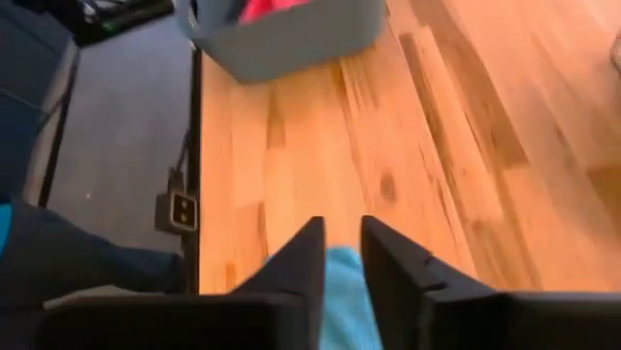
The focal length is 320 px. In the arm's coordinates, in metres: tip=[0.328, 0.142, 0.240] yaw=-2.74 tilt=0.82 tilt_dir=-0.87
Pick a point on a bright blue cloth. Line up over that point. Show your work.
Bright blue cloth: pixel (350, 332)
Spot straight below the gripper: (397, 287)
Error right in the picture ≈ -0.041 m
Error up in the picture ≈ -0.041 m
Picture right, in the arm's axes = (cos(yaw), sin(yaw)) = (cos(-2.74), sin(-2.74)) = (-0.920, -0.391)
Picture up, in the arm's axes = (-sin(yaw), cos(yaw)) = (0.391, -0.920)
Move = error right × picture right + error up × picture up = -0.041 × (-0.920, -0.391) + (-0.041) × (0.391, -0.920) = (0.022, 0.054) m
Goal = tip + move = (0.328, 0.142) + (0.022, 0.054) = (0.350, 0.196) m
Distance to move = √(0.022² + 0.054²) = 0.058 m
Already lined up (within 0.02 m)? 0.058 ≥ 0.02, so no
